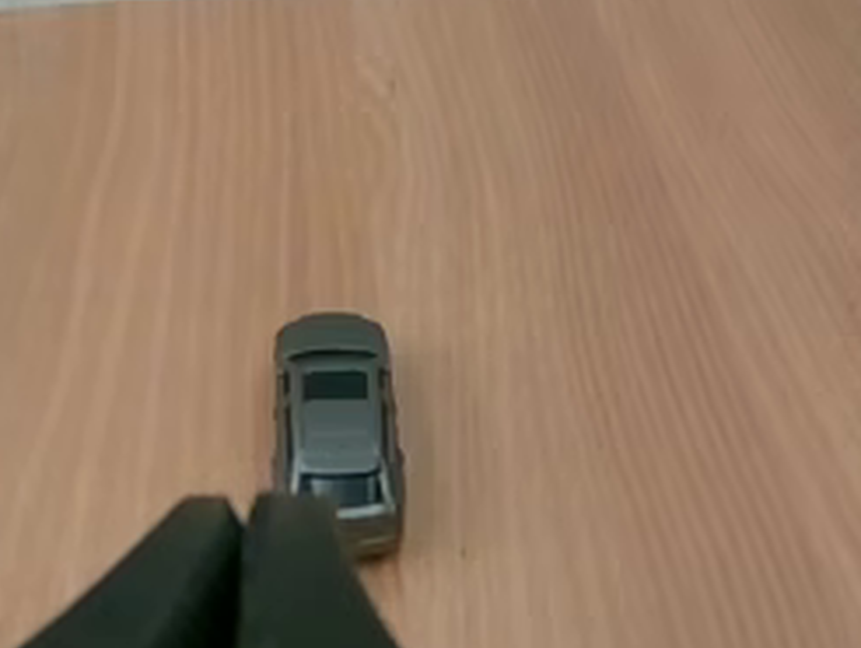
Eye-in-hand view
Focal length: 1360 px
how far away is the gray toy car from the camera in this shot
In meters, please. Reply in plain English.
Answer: It's about 0.277 m away.
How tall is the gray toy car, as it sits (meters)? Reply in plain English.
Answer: It stands 0.023 m high.
